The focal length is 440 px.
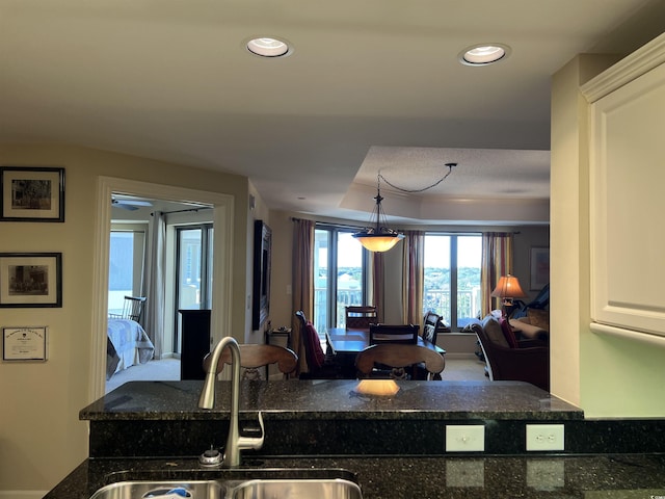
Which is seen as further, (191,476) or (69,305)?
(69,305)

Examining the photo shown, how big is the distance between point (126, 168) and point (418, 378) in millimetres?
3081

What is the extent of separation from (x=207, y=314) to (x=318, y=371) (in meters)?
1.15

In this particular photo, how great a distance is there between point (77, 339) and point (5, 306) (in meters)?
0.46

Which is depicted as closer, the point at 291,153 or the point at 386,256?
the point at 291,153

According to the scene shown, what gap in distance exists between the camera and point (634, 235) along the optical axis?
1.29 m

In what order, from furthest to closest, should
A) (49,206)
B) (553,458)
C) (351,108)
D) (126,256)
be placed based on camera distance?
1. (126,256)
2. (49,206)
3. (351,108)
4. (553,458)

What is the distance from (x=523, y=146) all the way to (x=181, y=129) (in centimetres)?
197

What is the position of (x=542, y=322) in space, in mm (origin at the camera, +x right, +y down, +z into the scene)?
(2894, 1008, 5988)

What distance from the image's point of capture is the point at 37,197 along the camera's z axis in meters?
2.72

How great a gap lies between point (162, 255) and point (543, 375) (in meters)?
5.25

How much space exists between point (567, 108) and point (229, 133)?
66.3 inches

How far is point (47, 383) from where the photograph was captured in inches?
106

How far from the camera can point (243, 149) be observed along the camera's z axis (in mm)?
2785

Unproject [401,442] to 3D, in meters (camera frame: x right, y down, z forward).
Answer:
(0.23, 0.64, 1.44)

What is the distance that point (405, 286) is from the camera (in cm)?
723

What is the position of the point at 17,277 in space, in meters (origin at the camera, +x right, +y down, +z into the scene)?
(-1.94, 0.17, 2.68)

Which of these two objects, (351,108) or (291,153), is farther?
(291,153)

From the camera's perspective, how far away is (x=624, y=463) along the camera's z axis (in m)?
1.39

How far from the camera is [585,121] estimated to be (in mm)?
1528

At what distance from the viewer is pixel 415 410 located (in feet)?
4.75

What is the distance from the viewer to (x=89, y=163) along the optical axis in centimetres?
279

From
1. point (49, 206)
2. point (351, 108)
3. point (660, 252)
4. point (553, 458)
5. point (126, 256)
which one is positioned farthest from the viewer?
point (126, 256)
